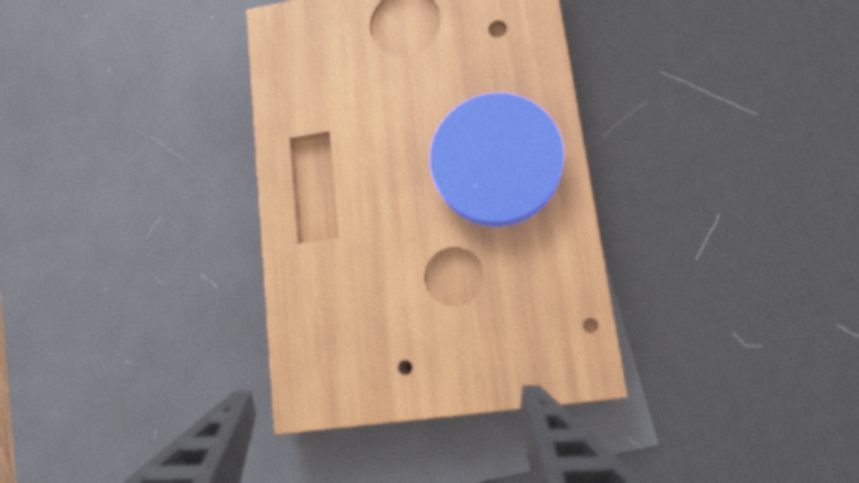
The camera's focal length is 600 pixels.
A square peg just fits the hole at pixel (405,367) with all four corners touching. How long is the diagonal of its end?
0.2 inches
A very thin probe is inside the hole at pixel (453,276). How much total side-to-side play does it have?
0.9 inches
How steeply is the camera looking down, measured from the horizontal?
77°
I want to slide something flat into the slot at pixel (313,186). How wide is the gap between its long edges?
0.7 inches
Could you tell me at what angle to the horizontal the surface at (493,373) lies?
0°
